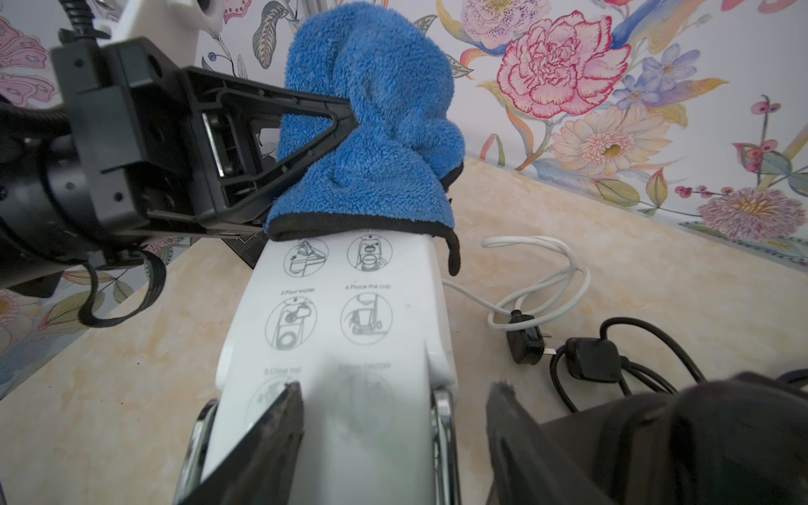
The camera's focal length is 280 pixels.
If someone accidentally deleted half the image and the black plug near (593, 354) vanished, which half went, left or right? Right
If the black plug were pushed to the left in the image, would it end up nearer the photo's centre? Yes
